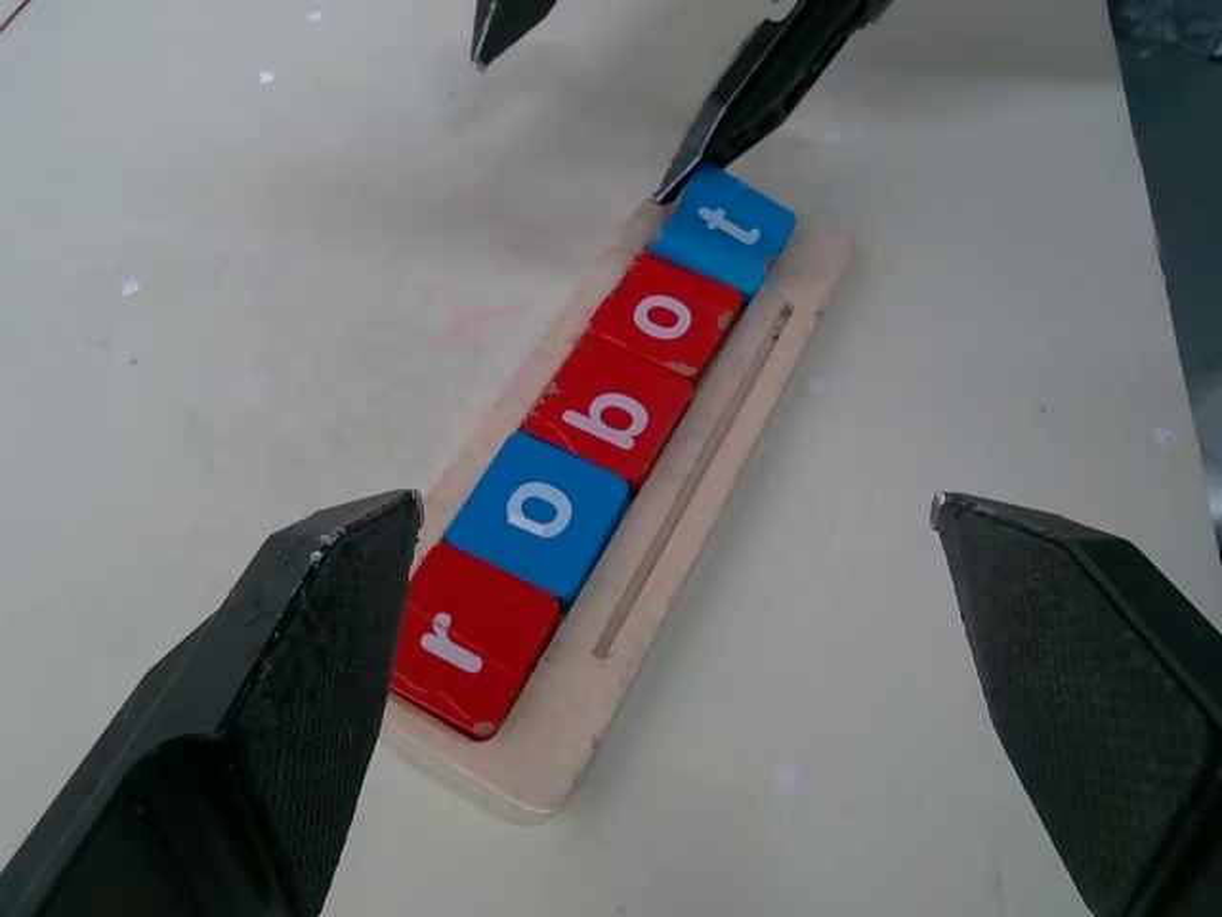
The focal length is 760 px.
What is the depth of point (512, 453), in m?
0.17
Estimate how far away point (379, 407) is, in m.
0.19
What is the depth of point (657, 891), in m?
0.14
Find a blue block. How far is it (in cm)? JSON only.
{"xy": [541, 514], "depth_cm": 16.6}
